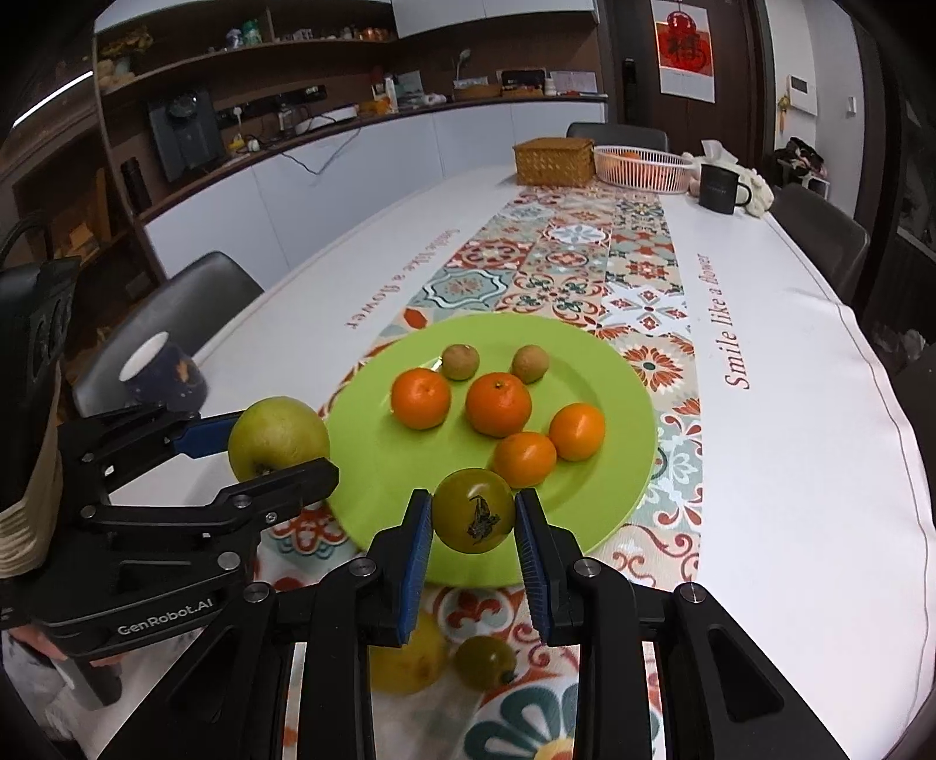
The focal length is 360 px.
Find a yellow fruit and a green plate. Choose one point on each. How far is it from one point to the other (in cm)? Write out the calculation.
Yellow fruit: pixel (472, 505), depth ≈ 11.2 cm
Green plate: pixel (381, 458), depth ≈ 22.8 cm
Difference across the image ≈ 5.9 cm
Depth difference = 22.8 − 11.2 = 11.6 cm
Total distance = √(difference across the image² + depth difference²) = √(5.9² + 11.6²) = 13.0 cm
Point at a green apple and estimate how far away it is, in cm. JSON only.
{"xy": [278, 434], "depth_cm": 13.3}
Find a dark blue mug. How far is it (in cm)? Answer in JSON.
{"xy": [164, 381], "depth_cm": 26.1}
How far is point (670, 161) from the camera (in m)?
0.677
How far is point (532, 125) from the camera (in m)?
1.369
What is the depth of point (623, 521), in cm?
16.3
